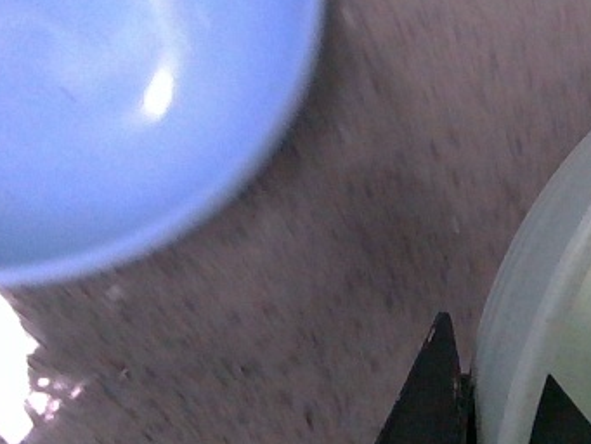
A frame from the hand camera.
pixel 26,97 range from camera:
204mm
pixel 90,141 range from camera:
205mm
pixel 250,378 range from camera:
213mm
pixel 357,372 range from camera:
219mm
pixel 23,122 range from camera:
203mm
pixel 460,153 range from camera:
232mm
